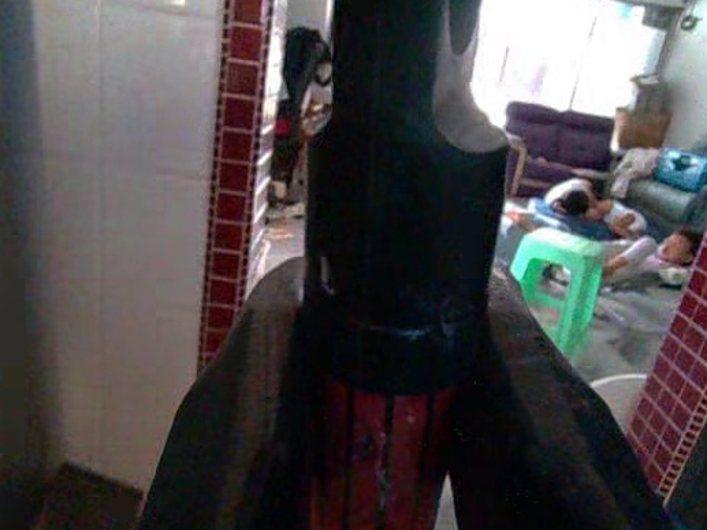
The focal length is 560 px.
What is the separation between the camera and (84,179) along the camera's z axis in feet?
2.79

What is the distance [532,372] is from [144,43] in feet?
2.75

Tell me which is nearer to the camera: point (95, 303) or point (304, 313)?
point (304, 313)

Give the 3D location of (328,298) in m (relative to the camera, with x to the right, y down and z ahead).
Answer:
(-0.003, 0.004, 0.066)

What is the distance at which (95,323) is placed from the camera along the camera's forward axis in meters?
0.94

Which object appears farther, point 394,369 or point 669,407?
point 669,407

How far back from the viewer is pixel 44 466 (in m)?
0.96

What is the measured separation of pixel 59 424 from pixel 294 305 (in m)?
1.13

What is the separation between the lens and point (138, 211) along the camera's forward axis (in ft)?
2.83

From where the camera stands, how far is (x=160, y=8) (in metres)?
0.75

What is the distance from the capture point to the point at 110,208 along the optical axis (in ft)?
2.83

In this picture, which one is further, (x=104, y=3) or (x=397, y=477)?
(x=104, y=3)

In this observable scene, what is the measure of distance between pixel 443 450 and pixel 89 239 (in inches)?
36.46

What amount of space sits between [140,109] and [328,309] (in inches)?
32.79

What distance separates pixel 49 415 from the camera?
0.99 metres

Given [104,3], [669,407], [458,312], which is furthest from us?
[669,407]

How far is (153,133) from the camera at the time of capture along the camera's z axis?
0.81m

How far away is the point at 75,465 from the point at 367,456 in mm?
1185

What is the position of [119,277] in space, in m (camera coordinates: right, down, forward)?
(-0.385, 0.021, 0.907)

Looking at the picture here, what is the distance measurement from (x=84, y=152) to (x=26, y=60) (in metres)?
0.15

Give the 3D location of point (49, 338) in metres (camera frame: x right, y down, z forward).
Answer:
(-0.526, 0.127, 0.952)

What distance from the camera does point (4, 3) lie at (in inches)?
29.47

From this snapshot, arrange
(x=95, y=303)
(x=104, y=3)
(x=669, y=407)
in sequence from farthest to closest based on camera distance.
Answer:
(x=669, y=407)
(x=95, y=303)
(x=104, y=3)
